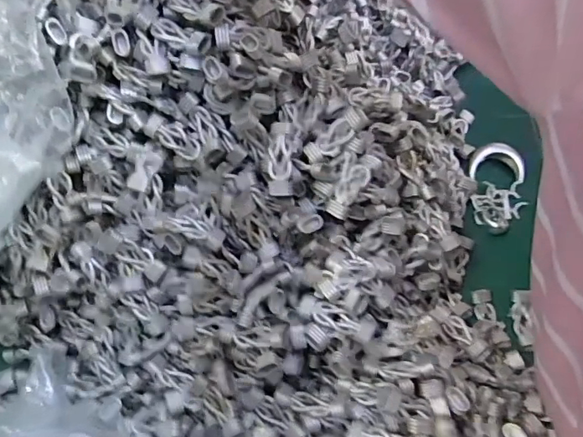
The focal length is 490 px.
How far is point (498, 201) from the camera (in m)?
0.405
